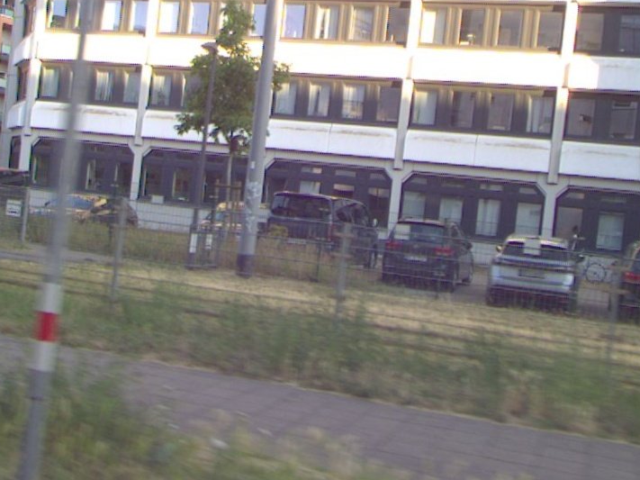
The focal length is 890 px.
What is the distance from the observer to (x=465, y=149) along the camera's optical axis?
35252 millimetres

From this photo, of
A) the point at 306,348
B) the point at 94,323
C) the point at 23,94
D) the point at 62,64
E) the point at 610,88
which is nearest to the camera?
the point at 306,348

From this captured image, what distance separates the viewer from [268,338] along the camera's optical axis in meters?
7.58

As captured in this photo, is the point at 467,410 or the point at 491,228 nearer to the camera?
the point at 467,410

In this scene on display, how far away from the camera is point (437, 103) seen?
3599 centimetres

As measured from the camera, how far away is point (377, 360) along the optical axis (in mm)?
7804

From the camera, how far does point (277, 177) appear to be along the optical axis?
38031 millimetres

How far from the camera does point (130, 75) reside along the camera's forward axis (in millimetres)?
40144

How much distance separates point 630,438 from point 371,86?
3117 cm

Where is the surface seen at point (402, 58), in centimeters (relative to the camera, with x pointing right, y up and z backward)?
(332, 704, -3605)

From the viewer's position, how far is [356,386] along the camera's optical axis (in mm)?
7162

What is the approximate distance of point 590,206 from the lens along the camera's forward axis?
3430 cm

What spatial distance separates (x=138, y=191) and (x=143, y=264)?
20.9 m

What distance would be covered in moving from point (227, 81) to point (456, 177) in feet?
54.9

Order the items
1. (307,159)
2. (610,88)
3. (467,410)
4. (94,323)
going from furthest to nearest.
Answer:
(307,159) > (610,88) > (94,323) > (467,410)

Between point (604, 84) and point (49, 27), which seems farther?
point (49, 27)

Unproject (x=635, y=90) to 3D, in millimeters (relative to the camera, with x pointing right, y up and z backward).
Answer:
(11591, 5323, -33464)

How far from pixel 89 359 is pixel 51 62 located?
36.6 metres

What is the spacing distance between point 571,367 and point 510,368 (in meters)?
0.81

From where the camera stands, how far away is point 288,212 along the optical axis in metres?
23.7

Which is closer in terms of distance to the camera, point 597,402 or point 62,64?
point 597,402

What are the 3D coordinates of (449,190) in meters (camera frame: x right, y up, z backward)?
(5.12, 1.90, -35.88)

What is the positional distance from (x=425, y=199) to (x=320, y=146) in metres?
4.81
